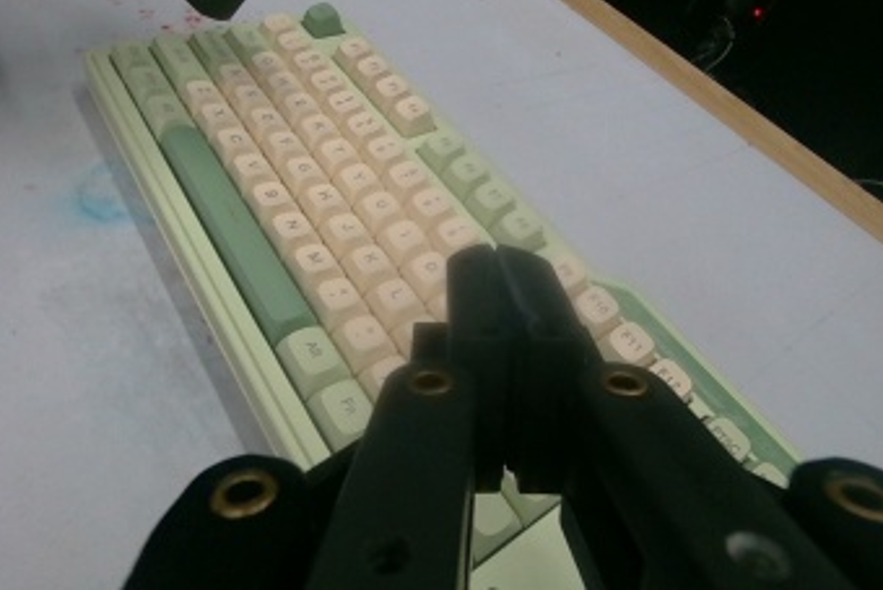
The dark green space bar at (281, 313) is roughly 1.7 centimeters across.
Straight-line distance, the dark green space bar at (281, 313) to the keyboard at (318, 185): 6.6 centimeters.
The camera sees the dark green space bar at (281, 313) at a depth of 19.6 centimeters.
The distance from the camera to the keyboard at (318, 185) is 23.7 centimeters.
